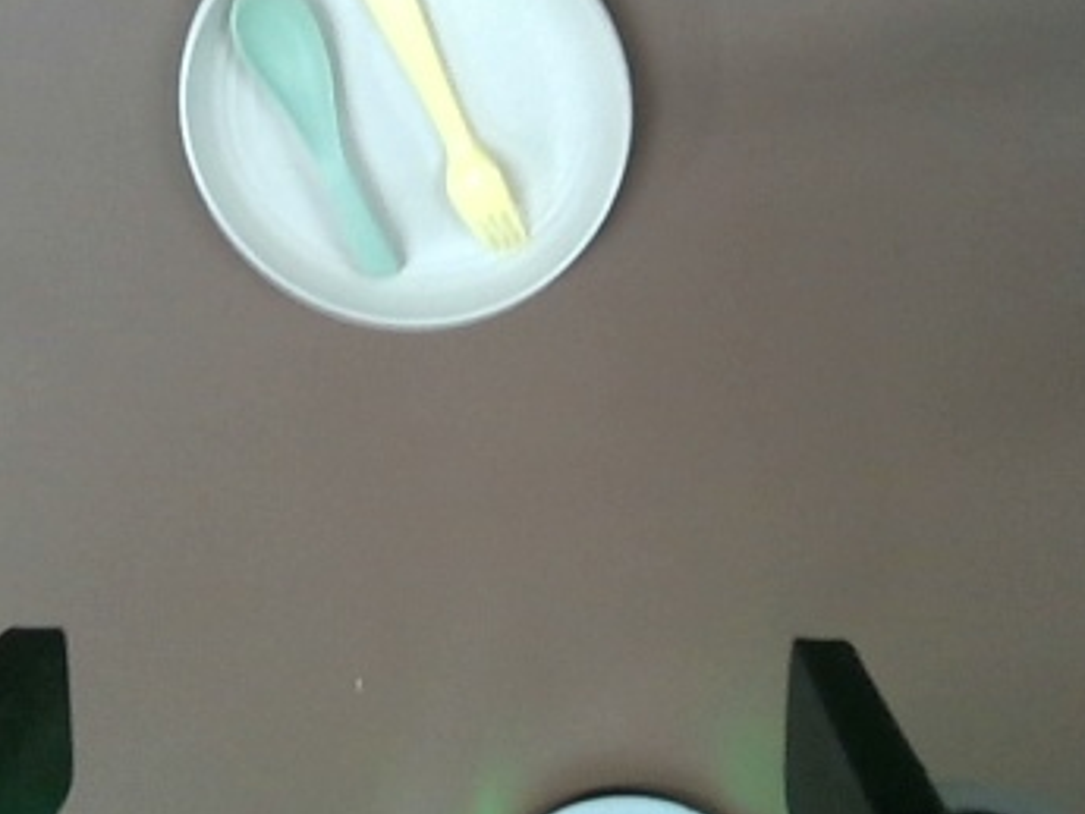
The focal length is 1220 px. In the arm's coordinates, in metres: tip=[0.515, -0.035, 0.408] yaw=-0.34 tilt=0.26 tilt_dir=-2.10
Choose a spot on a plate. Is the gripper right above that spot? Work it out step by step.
Plate: pixel (529, 39)
Spot straight below the gripper: (523, 90)
Gap right in the image ≈ 0.004 m
Gap up in the image ≈ 0.023 m
Image right, in the arm's axes = (cos(yaw), sin(yaw)) = (cos(-0.34), sin(-0.34)) = (0.943, -0.333)
Image up, in the arm's axes = (-sin(yaw), cos(yaw)) = (0.333, 0.943)
Move = gap right * image right + gap up * image up = 0.004 * (0.943, -0.333) + 0.023 * (0.333, 0.943) = (0.011, 0.020) m
Target = tip + move = (0.515, -0.035) + (0.011, 0.020) = (0.526, -0.015) m
Length of the move = sqrt(0.011^2 + 0.020^2) = 0.023 m
Lined up (within 0.02 m)? 0.023 >= 0.02, so no
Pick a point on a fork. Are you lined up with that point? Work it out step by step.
Fork: pixel (479, 190)
Spot straight below the gripper: (523, 90)
Gap right in the image ≈ -0.020 m
Gap up in the image ≈ -0.044 m
Image right, in the arm's axes = (cos(yaw), sin(yaw)) = (cos(-0.34), sin(-0.34)) = (0.943, -0.333)
Image up, in the arm's axes = (-sin(yaw), cos(yaw)) = (0.333, 0.943)
Move = gap right * image right + gap up * image up = -0.020 * (0.943, -0.333) + (-0.044) * (0.333, 0.943) = (-0.034, -0.035) m
Target = tip + move = (0.515, -0.035) + (-0.034, -0.035) = (0.481, -0.070) m
Length of the move = sqrt((-0.034)^2 + (-0.035)^2) = 0.049 m
Lined up (within 0.02 m)? 0.049 >= 0.02, so no
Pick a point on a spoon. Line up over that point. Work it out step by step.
Spoon: pixel (278, 29)
Spot straight below the gripper: (523, 90)
Gap right in the image ≈ -0.105 m
Gap up in the image ≈ 0.029 m
Image right, in the arm's axes = (cos(yaw), sin(yaw)) = (cos(-0.34), sin(-0.34)) = (0.943, -0.333)
Image up, in the arm's axes = (-sin(yaw), cos(yaw)) = (0.333, 0.943)
Move = gap right * image right + gap up * image up = -0.105 * (0.943, -0.333) + 0.029 * (0.333, 0.943) = (-0.089, 0.062) m
Target = tip + move = (0.515, -0.035) + (-0.089, 0.062) = (0.426, 0.027) m
Length of the move = sqrt((-0.089)^2 + 0.062^2) = 0.108 m
Lined up already (within 0.02 m)? 0.108 >= 0.02, so no
